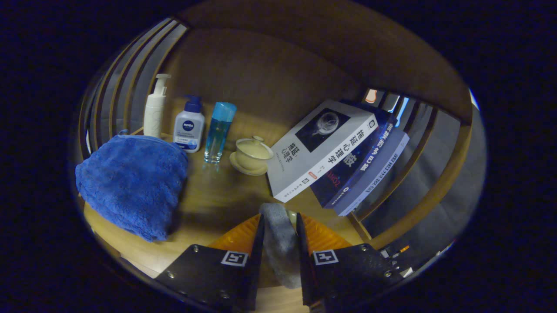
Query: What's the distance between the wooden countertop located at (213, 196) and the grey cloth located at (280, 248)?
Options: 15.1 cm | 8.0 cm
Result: 15.1 cm
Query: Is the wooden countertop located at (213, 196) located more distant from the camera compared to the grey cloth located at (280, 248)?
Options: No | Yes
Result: Yes
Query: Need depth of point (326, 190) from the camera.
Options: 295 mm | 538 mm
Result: 295 mm
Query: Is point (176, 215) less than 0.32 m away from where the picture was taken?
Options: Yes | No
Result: Yes
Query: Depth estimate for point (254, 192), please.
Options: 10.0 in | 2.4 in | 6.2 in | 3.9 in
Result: 10.0 in
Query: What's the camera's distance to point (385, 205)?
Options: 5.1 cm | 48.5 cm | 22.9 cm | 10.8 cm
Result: 22.9 cm
